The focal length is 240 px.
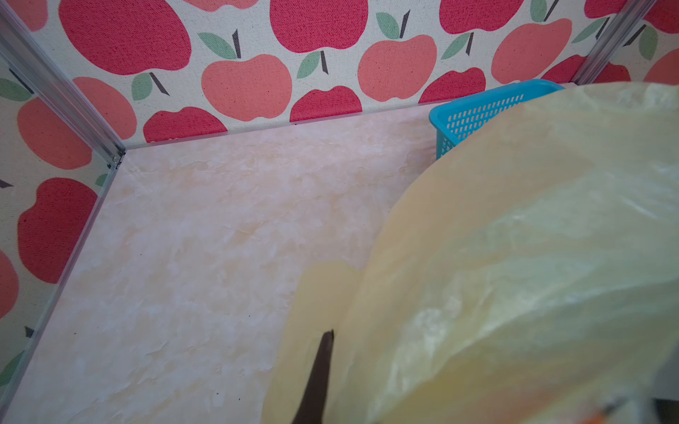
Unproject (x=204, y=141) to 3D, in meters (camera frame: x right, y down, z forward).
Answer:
(-0.290, -0.137, 0.533)

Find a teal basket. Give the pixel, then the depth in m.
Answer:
(477, 110), 0.430 m

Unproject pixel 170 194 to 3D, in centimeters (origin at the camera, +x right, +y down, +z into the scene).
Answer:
(-30.9, -2.2, 44.9)

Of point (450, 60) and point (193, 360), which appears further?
point (450, 60)

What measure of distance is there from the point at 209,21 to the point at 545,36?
2.429 feet

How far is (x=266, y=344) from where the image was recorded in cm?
30.4

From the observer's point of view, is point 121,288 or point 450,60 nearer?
point 121,288

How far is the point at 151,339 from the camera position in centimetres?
31.0

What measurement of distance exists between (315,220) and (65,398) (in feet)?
1.190

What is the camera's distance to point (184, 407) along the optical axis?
27.0 cm

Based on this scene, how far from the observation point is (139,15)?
0.402 meters

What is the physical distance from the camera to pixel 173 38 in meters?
0.433

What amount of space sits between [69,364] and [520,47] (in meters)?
0.989

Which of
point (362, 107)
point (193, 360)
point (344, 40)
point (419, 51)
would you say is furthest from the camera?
point (362, 107)

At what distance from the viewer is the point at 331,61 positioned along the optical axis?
1.690ft

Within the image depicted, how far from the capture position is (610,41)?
57.5 cm

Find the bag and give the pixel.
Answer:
[514,257]

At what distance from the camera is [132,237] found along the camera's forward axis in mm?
398

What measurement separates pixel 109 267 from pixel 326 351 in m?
0.458
